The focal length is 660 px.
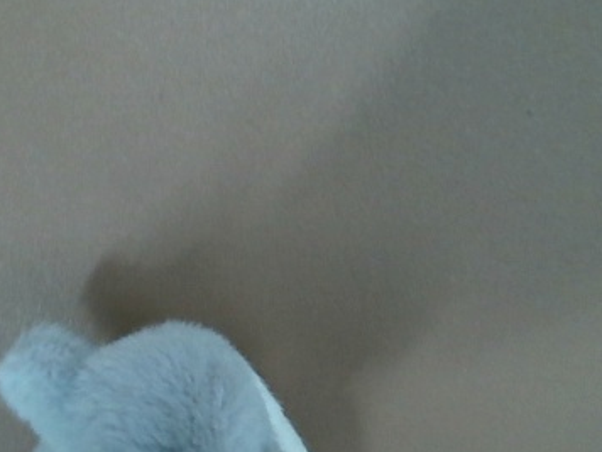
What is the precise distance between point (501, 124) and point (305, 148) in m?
0.052

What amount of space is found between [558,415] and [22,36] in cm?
18.5

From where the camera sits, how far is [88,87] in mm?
174

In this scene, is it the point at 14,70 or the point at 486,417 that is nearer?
the point at 14,70

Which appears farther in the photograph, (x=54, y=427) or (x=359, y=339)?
(x=359, y=339)

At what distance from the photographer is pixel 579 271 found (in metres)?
0.191

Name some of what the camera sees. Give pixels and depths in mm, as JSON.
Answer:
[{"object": "plush toy", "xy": [159, 412], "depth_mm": 134}]

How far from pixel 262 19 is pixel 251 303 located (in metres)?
0.076

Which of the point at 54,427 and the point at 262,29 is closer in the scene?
the point at 54,427

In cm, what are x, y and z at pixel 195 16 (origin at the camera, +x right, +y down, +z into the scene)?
(-2.8, -5.5, 17.3)

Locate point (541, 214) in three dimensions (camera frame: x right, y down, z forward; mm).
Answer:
(64, -3, 187)

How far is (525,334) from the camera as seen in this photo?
0.193 meters

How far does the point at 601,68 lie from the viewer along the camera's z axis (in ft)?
0.597

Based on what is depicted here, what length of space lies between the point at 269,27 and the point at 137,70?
3.7cm

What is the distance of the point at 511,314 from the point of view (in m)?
0.192

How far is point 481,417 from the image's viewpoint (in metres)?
0.196

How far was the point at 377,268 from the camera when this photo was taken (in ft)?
0.615

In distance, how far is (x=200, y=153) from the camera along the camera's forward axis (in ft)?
0.587
